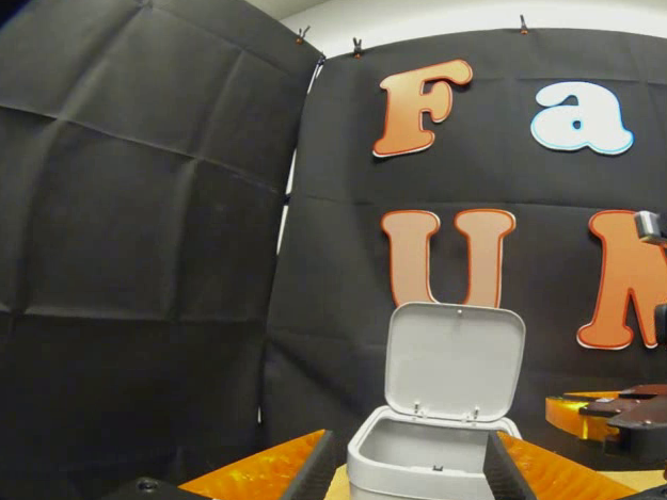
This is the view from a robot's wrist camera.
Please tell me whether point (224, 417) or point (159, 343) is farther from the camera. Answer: Measured from the camera, the farther of point (224, 417) and point (159, 343) is point (224, 417).
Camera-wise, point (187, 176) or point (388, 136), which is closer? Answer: Between point (187, 176) and point (388, 136), the lens is nearest to point (187, 176).
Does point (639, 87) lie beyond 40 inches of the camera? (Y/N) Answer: N
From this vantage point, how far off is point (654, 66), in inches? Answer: Seen from the camera, point (654, 66) lies at a depth of 18.1 inches.
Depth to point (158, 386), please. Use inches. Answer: The distance between the lens and point (158, 386) is 26.1 inches.
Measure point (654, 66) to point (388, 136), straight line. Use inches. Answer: A string stretched from point (654, 66) to point (388, 136) would measure 32.2 inches.
